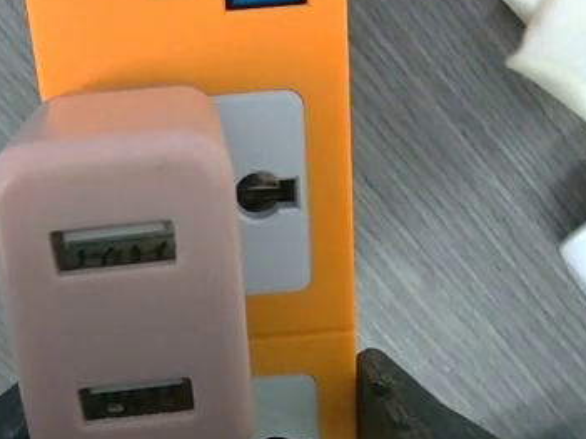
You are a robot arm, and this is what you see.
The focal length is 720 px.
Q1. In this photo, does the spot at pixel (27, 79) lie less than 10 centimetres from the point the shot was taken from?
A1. No

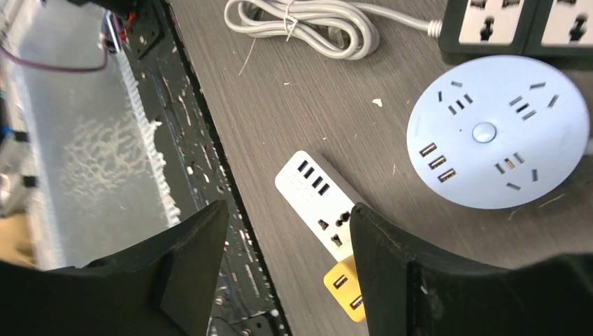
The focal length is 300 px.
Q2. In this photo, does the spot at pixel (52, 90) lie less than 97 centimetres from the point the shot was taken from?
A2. Yes

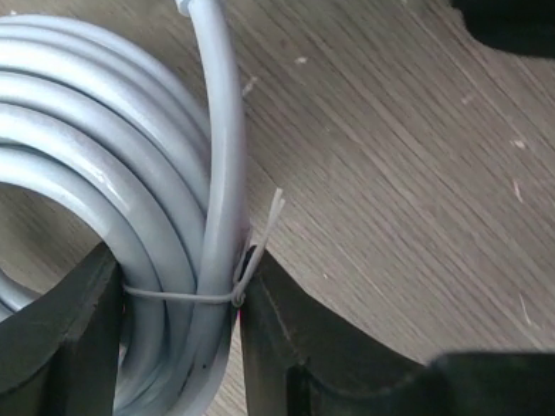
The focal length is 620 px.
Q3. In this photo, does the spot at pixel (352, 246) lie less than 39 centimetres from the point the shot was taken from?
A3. Yes

